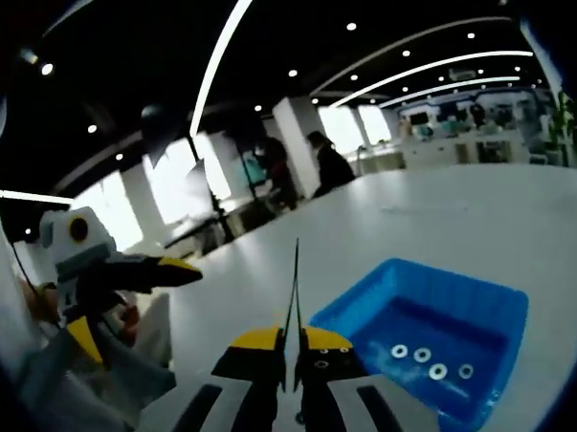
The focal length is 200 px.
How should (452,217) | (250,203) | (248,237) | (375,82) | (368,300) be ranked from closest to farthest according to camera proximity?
(368,300), (452,217), (248,237), (250,203), (375,82)

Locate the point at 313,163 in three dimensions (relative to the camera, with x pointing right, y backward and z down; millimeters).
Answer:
(500, -3990, -1058)

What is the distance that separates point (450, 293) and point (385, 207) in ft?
1.381

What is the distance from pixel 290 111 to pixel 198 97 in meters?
1.993

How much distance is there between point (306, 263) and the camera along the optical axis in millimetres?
386

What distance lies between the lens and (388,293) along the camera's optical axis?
20.0 cm

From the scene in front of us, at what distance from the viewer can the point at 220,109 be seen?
3.476 m

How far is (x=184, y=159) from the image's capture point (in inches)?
144.92

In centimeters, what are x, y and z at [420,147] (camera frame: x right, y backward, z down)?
(166.5, -207.5, -89.9)

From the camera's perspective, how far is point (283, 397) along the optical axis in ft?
0.434

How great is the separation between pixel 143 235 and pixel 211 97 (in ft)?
9.767

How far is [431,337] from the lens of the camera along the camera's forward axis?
0.130 metres

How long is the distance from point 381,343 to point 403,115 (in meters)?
6.571

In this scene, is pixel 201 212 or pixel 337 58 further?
pixel 337 58

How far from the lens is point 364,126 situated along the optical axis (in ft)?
17.411

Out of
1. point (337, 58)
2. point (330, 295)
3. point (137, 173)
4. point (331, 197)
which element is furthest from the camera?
point (137, 173)

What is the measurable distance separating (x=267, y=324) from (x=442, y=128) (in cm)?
572.6

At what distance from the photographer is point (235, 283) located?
1.327ft

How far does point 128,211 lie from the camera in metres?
3.167

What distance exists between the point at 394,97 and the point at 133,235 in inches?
302.25

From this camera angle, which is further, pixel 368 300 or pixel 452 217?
pixel 452 217

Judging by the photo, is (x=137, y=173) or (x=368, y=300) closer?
(x=368, y=300)

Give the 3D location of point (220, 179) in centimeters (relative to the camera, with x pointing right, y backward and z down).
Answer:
(-142.7, -406.1, -78.8)
